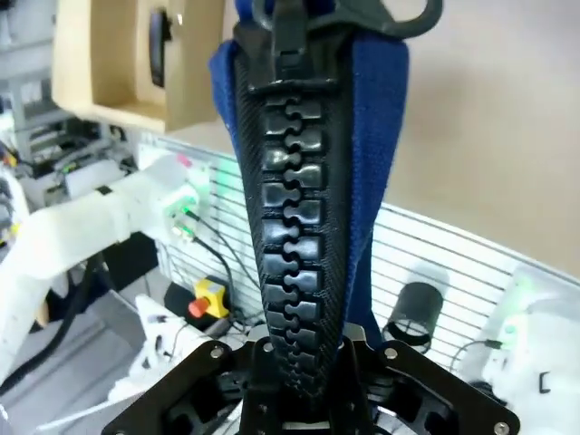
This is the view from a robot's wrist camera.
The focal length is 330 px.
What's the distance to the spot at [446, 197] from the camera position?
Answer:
approx. 11.8 inches
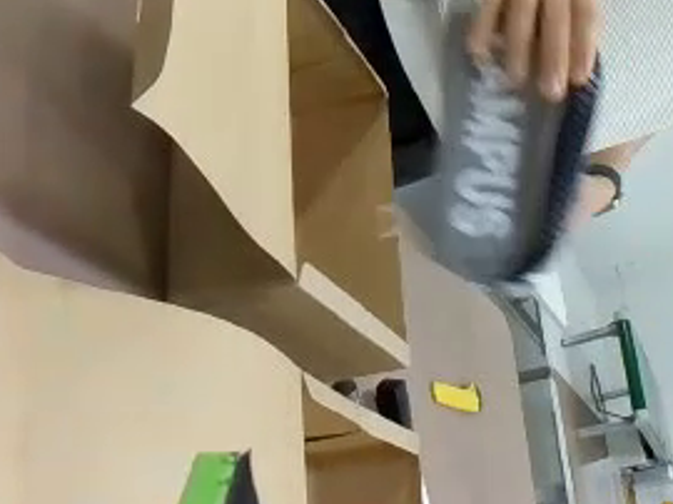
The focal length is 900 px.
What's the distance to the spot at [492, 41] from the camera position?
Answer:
approx. 25.8 inches
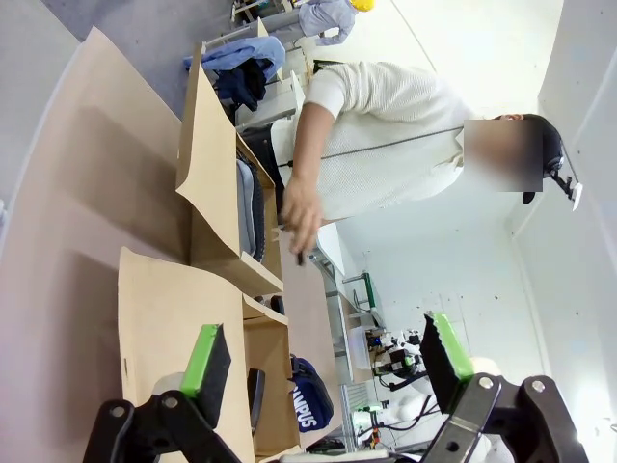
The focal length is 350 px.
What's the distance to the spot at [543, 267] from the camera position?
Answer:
approx. 132.9 inches
